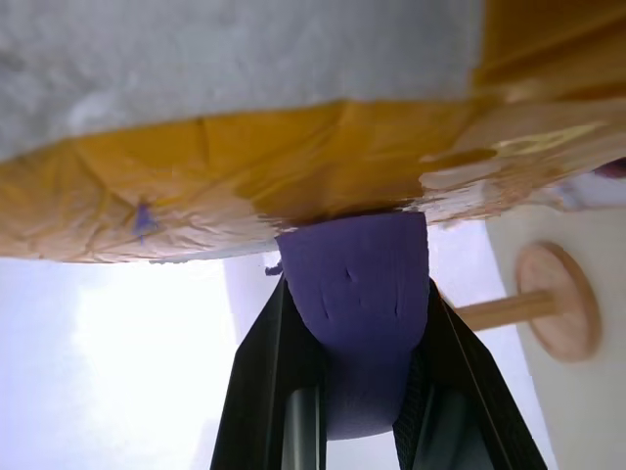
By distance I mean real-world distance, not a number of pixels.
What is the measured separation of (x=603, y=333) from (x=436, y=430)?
14.34 inches

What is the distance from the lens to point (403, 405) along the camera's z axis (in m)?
0.07

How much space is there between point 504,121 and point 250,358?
5.0 centimetres

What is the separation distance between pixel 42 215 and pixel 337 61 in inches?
2.15

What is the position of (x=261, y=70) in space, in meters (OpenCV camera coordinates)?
(-0.006, -0.018, 0.042)

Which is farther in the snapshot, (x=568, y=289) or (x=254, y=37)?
(x=568, y=289)

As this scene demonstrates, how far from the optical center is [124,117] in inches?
1.70

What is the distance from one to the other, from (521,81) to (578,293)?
37.5cm

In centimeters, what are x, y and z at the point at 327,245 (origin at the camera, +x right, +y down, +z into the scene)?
(0.2, 0.1, 6.1)

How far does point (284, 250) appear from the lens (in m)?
0.06

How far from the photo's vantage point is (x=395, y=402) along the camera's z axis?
0.07 metres

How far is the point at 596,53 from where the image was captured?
0.04 metres

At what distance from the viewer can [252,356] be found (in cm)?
6.1

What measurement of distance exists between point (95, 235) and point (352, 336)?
0.05 meters

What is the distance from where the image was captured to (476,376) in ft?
0.20

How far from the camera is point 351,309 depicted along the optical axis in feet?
0.20

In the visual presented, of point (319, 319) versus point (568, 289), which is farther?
point (568, 289)

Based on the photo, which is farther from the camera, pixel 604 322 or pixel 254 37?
pixel 604 322

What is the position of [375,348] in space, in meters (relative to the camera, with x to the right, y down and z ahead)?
(0.010, 0.019, 0.065)

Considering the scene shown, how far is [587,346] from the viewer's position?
35.2 cm

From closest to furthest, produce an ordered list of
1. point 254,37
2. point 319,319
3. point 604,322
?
point 254,37 → point 319,319 → point 604,322

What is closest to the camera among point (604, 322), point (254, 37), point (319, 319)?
point (254, 37)

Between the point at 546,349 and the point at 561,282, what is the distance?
102 mm
